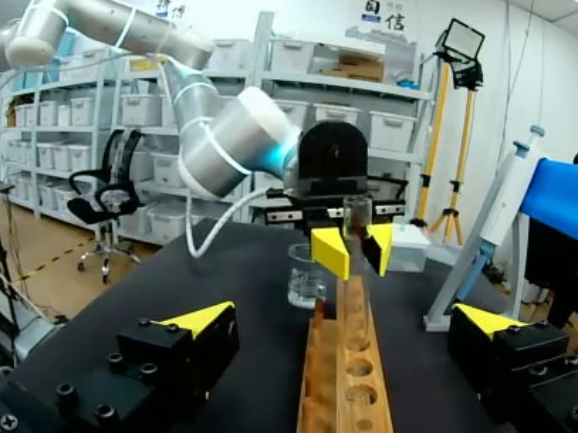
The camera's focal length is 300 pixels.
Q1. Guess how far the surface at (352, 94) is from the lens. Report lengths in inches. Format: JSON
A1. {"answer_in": 84}

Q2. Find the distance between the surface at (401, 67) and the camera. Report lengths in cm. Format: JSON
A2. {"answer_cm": 208}

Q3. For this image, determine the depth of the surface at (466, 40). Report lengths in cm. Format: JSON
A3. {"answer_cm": 133}

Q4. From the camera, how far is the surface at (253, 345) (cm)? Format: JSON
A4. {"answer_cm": 34}

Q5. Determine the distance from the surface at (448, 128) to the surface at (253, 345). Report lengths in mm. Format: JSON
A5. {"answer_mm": 2374}

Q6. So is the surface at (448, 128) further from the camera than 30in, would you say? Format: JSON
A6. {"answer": true}

